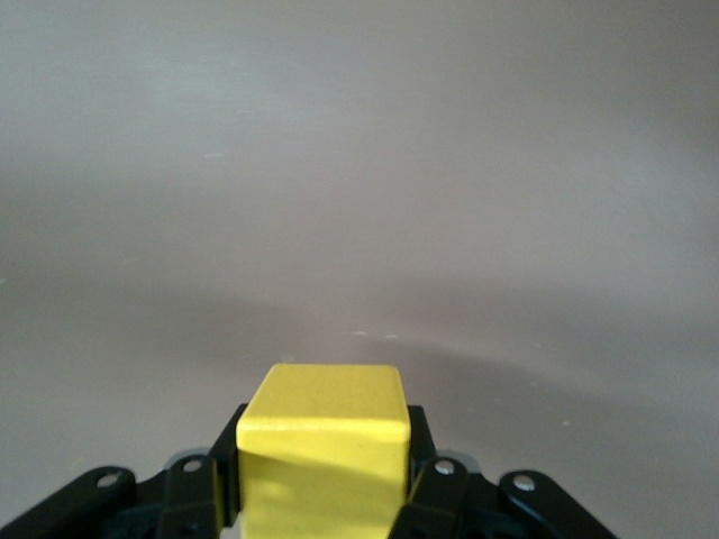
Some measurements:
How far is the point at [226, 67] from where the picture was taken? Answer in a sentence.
From the lens, the point at [226, 67] is about 10.5 in away.
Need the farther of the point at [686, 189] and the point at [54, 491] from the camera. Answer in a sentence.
As for the point at [686, 189] and the point at [54, 491], the farther away is the point at [54, 491].
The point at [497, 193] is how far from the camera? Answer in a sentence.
Measured from the camera, the point at [497, 193] is 10.4 in away.
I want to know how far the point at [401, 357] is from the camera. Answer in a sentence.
The point at [401, 357] sits 11.4 in from the camera.
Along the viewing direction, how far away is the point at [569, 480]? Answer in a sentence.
In this image, the depth of the point at [569, 480] is roughly 11.6 in.
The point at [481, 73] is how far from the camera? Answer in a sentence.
The point at [481, 73] sits 9.9 in from the camera.
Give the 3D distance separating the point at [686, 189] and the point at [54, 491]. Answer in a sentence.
The distance separating the point at [686, 189] and the point at [54, 491] is roughly 19.4 in.
